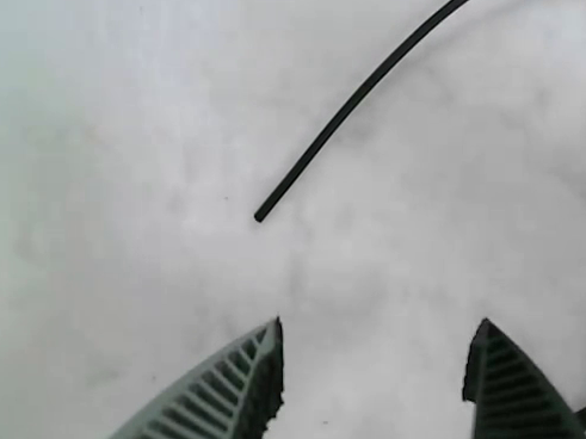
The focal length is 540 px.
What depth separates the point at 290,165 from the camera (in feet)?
0.515

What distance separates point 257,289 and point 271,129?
0.153 ft

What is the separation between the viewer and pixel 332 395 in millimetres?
150

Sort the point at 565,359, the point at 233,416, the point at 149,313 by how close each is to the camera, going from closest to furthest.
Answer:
the point at 233,416 < the point at 565,359 < the point at 149,313

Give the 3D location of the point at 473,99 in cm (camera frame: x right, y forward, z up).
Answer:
(4.9, 14.9, 3.3)

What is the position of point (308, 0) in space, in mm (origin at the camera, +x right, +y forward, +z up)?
(4, 157, 63)

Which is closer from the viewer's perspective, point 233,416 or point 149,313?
point 233,416

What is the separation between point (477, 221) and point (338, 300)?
4.4 cm

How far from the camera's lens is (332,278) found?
0.152 meters

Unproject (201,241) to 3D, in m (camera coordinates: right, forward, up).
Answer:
(-0.027, 0.160, -0.007)

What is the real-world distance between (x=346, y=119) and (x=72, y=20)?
0.303 feet

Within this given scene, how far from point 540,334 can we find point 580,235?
0.092ft

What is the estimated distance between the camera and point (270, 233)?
15.6 centimetres

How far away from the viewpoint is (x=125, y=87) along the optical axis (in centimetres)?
16.8

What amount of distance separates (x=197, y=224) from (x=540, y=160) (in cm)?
9.7

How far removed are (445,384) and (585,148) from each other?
7.3 centimetres

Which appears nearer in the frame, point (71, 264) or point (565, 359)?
point (565, 359)

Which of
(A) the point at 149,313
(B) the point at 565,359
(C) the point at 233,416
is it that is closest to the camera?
(C) the point at 233,416

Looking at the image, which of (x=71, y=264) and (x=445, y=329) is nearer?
(x=445, y=329)

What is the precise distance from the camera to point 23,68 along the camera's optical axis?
0.175 meters

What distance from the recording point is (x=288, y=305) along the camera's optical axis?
154 mm

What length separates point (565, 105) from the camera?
0.145 m

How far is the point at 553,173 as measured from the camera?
0.473ft
